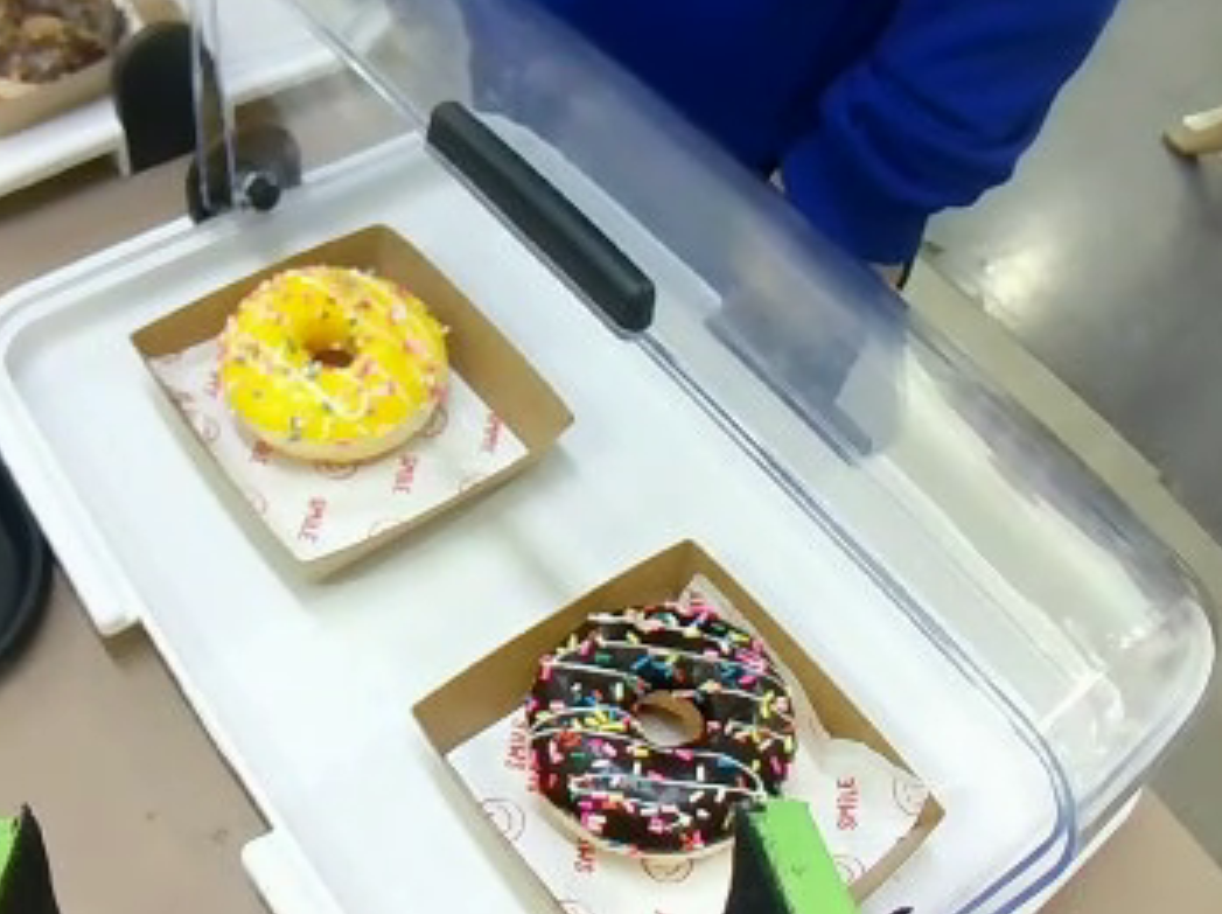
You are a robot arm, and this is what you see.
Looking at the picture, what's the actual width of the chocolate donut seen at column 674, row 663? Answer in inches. Around 3.5 in across.
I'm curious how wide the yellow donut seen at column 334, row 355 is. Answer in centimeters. Something like 9.2 cm.
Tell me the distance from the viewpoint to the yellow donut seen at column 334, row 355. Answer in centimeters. Close to 52.3 cm.
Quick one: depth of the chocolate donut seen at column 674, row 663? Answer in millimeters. 426 mm or so.
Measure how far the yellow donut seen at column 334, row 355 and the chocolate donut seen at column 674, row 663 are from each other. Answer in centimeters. It comes to 19.4 cm.
